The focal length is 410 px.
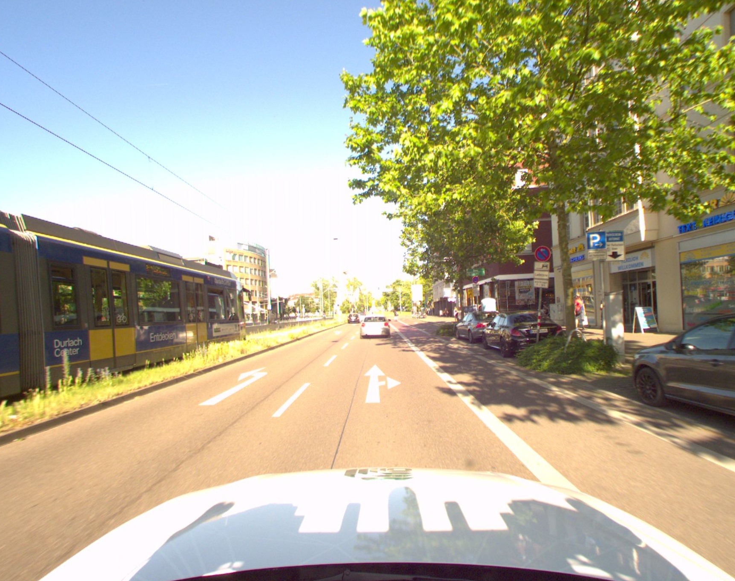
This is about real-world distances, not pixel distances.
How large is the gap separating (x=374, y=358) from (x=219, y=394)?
6155 mm

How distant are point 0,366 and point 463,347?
47.2 ft

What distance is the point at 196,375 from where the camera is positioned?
10044 mm

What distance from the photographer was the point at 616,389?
24.3 ft

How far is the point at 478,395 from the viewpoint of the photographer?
719 centimetres

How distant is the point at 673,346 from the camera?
5.63m

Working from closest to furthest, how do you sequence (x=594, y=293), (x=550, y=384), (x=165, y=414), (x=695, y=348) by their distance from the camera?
(x=695, y=348), (x=165, y=414), (x=550, y=384), (x=594, y=293)

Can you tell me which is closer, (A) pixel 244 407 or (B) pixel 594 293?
(A) pixel 244 407

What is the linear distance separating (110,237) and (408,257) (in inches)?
679

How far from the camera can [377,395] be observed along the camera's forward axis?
7.42 meters

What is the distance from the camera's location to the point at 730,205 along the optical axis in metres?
13.1

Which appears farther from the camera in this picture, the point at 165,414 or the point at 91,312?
the point at 91,312

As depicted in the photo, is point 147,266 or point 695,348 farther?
point 147,266

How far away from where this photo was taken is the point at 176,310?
12.1m

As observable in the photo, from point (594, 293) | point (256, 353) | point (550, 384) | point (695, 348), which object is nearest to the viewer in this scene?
point (695, 348)

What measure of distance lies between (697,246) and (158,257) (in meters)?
17.7

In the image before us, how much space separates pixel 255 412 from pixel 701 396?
20.1 ft

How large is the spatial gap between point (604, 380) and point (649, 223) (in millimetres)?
11235

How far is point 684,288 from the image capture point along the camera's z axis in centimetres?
1510

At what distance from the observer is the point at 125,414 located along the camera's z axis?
6.28 meters

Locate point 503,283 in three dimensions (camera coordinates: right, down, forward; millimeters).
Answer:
(12683, -549, 38501)

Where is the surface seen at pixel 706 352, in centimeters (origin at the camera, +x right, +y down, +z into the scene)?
(428, 77, 512)

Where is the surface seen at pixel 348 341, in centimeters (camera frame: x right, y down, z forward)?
(-100, 269, 2163)
